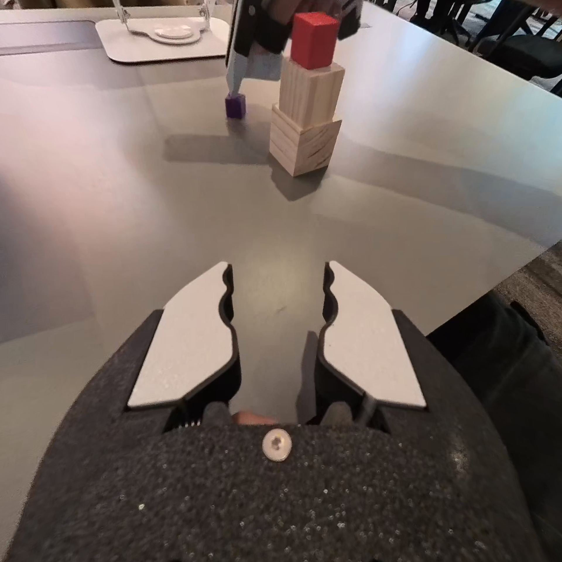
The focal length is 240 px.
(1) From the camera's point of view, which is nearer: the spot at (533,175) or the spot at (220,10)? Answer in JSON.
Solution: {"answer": "spot at (533,175)"}
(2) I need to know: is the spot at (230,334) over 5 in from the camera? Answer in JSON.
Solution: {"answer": false}
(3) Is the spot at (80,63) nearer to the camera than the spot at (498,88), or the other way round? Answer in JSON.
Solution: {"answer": "spot at (80,63)"}
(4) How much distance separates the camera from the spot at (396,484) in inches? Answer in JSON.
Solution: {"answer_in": 1.7}
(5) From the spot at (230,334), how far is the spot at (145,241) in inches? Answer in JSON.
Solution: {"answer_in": 6.4}
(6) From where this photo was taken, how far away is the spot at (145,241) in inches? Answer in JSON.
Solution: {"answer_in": 7.8}
